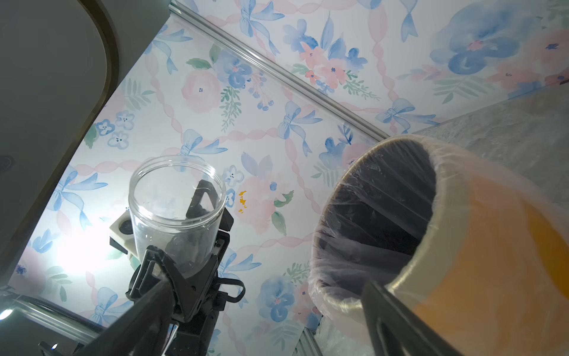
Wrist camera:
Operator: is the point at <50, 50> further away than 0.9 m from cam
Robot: yes
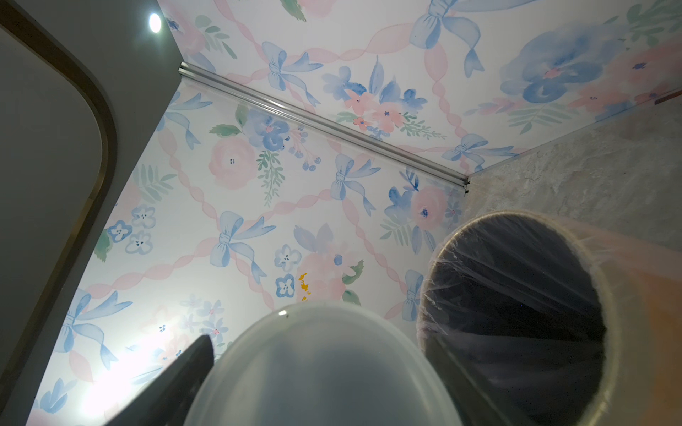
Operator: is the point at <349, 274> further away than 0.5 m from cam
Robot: yes
